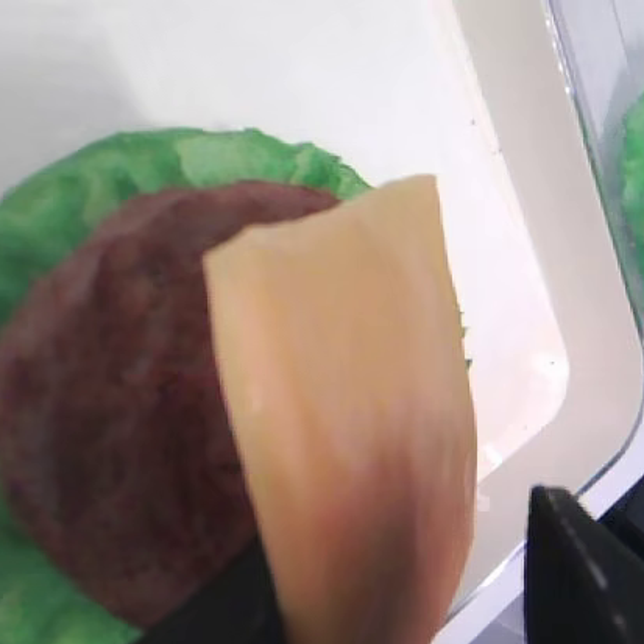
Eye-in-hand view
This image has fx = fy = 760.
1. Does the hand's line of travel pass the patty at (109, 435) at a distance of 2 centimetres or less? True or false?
False
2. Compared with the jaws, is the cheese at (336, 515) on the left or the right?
left
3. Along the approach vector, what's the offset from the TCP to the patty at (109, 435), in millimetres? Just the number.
10
